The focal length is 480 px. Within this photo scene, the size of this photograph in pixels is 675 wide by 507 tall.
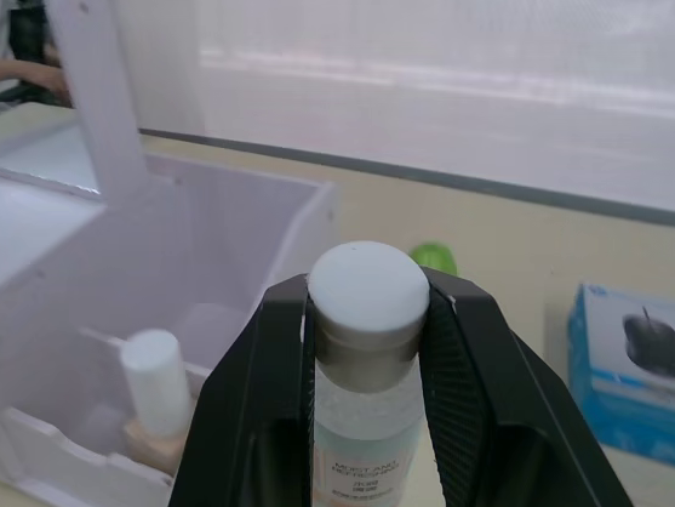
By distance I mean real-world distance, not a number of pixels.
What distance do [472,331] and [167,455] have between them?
0.193m

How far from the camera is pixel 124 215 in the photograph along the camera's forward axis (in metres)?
0.282

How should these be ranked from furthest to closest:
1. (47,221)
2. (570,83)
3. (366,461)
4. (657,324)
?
(570,83), (657,324), (47,221), (366,461)

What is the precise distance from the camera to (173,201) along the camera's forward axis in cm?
32.3

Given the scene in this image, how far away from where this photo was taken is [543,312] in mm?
422

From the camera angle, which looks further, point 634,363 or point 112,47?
point 634,363

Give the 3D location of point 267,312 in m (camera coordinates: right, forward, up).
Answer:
(-0.011, 0.075, -0.009)

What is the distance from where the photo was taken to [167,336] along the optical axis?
0.204 meters

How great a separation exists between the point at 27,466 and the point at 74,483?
1.31 inches

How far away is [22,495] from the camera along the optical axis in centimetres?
26.4

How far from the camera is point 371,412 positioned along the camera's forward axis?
0.097m

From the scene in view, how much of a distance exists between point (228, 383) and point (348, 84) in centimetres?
71.1

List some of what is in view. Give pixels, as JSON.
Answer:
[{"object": "clear bottle", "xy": [360, 438]}]

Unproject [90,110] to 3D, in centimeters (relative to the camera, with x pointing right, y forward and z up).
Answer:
(-13.3, 24.7, 7.6)

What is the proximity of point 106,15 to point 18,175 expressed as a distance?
14.8cm

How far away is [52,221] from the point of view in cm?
27.8

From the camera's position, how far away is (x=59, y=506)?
0.251 metres

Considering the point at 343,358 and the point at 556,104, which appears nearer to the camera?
the point at 343,358
